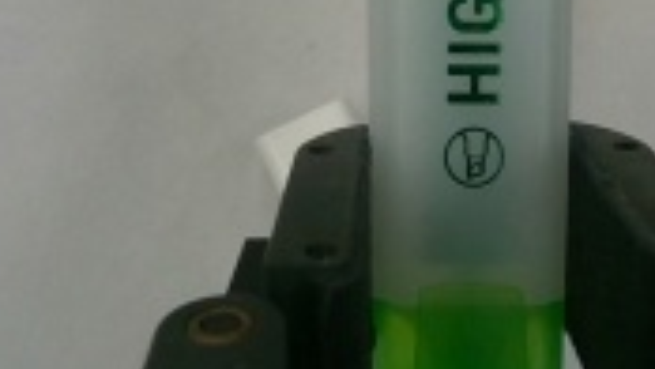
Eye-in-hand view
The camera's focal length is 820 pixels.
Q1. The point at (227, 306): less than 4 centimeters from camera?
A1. No

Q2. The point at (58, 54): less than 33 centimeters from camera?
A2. Yes

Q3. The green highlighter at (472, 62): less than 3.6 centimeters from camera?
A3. No

